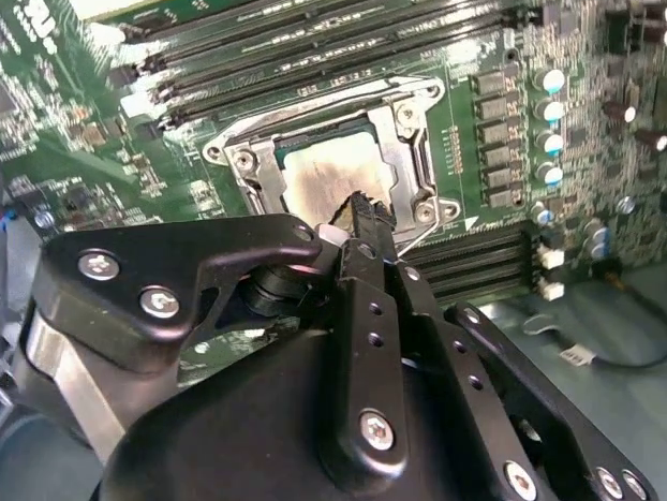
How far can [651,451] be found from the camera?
0.508 feet

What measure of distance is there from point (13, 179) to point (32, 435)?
0.154 metres

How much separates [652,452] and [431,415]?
13.0 cm

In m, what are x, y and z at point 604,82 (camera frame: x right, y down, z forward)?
(0.110, -0.068, 0.170)

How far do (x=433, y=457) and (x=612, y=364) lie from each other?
0.507 ft

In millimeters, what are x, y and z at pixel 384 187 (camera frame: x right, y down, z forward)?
(22, -27, 184)

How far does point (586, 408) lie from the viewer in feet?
0.573

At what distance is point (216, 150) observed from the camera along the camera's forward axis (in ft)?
0.593

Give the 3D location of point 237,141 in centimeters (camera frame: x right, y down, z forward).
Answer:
(-3.9, -4.5, 17.4)

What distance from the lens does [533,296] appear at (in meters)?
0.226

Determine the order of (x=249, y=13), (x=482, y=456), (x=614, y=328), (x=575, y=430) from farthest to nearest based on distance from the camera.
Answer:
(x=614, y=328) → (x=249, y=13) → (x=575, y=430) → (x=482, y=456)

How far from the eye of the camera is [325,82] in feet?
0.542

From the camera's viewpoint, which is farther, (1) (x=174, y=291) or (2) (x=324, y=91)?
(2) (x=324, y=91)

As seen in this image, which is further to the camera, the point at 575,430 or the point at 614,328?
the point at 614,328

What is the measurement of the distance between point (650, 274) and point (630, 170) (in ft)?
0.202

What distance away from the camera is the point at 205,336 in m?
0.093

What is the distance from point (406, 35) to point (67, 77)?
0.132 m

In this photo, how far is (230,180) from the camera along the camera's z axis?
0.614 feet

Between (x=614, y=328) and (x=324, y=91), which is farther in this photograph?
(x=614, y=328)

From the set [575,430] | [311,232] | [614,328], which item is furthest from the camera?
[614,328]

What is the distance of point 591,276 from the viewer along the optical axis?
223mm

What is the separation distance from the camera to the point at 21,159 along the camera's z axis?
0.179 meters

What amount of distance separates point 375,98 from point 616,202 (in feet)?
0.416
